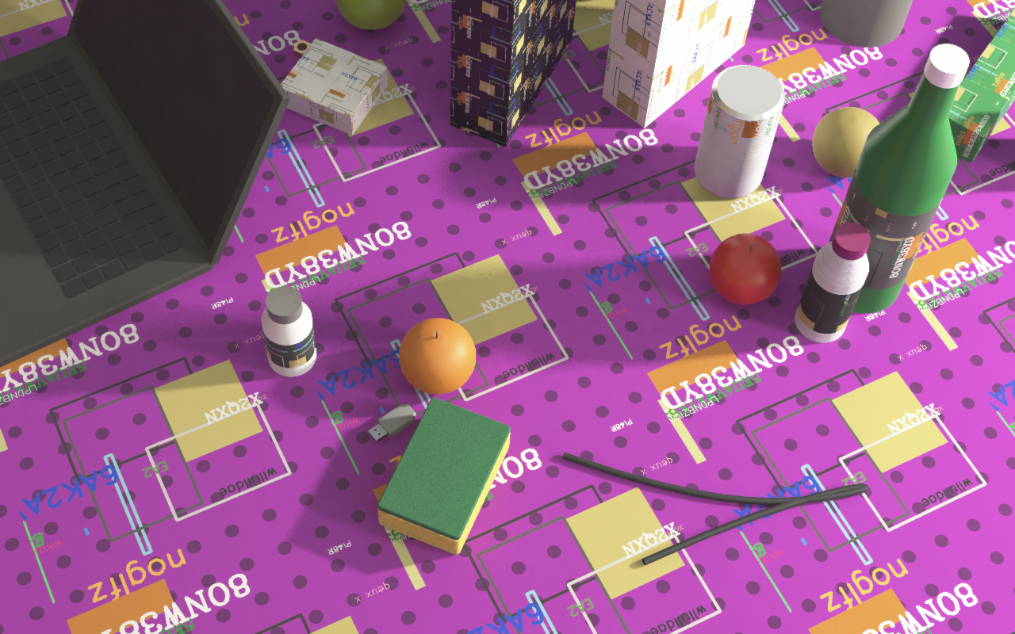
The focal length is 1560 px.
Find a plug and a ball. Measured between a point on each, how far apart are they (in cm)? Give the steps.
Plug: at (392, 422), depth ≈ 132.9 cm
Ball: at (842, 139), depth ≈ 145.2 cm
Offset across the image ≈ 48.3 cm
Depth offset = 145.2 - 132.9 = 12.3 cm
Straight-line distance = sqrt(offset across the image^2 + depth offset^2) = sqrt(48.3^2 + 12.3^2) = 49.8 cm
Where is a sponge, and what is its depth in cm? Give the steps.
Location: (444, 475)
Edges: (414, 537), (472, 412)
Span in pixels = sqrt((472 - 414)^2 + (537 - 412)^2) = 138 px
True span ≈ 11.6 cm
Depth = focal length * true span / span in pixels = 1560 * 11.6 / 138 = 131.1 cm
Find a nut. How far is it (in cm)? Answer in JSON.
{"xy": [300, 46], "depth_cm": 156.3}
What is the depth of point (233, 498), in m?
1.296
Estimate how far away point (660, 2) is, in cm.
138.5
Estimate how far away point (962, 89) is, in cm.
151.4
